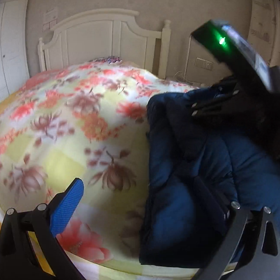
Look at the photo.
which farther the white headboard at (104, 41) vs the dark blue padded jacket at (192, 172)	The white headboard
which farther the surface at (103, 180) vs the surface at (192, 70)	The surface at (192, 70)
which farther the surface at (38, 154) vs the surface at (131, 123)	The surface at (131, 123)
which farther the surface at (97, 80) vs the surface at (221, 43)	The surface at (97, 80)
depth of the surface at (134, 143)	0.230 m
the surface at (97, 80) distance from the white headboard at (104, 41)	0.990 m
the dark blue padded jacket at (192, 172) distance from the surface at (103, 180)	0.118 m
